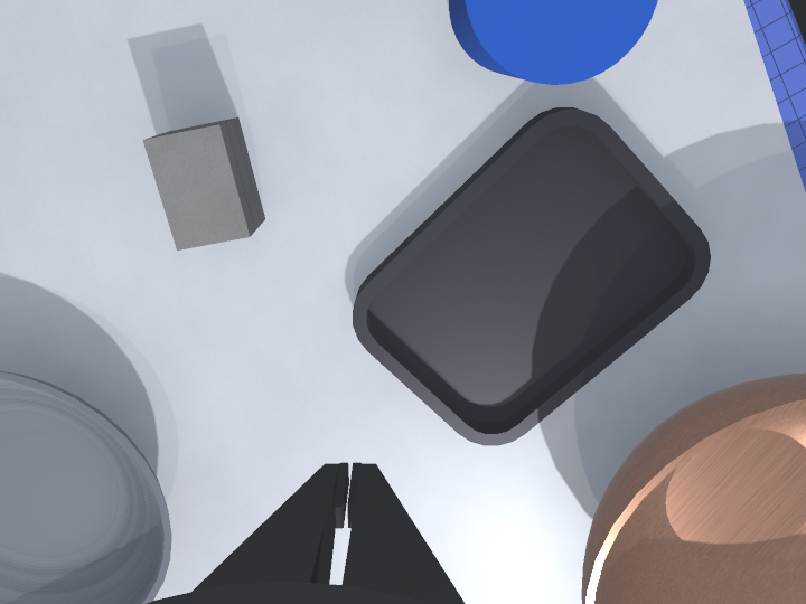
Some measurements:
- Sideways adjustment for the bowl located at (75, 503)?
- left 13.5 cm
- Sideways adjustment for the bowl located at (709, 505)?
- right 14.4 cm
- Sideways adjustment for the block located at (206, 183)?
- left 5.7 cm
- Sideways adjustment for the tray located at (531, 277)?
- right 6.0 cm
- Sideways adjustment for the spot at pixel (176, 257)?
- left 7.9 cm
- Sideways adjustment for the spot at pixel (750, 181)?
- right 14.1 cm
